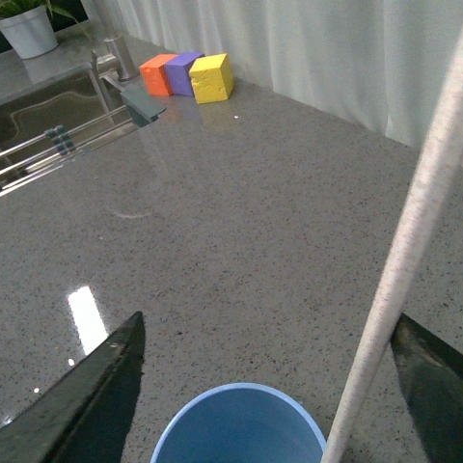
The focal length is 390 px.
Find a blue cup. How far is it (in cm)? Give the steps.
Position in the image: (241, 409)
Opposite edges: (170, 422), (314, 422)
Span in pixels = 314 - 170 = 144 px
Physical span ~ 6.8 cm
Distance = focal length * physical span / span in pixels = 390 * 6.8 / 144 = 18.4 cm
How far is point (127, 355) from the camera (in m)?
0.08
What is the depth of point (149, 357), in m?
0.33
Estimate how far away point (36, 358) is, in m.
0.36
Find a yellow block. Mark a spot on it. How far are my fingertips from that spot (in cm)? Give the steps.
Where the fingertips would meet: at (260, 322), depth ~ 10.0 cm
Yellow block: at (211, 76), depth ~ 64.9 cm
Forward = object depth - fingertip depth = 64.9 - 10.0 = 54.9 cm
Right of the fingertips ~ -3.9 cm
Down from the fingertips ~ -29.3 cm
Distance = sqrt(forward**2 + right**2 + down**2) = sqrt(54.9**2 + (-3.9)**2 + (-29.3)**2) = 62.4 cm
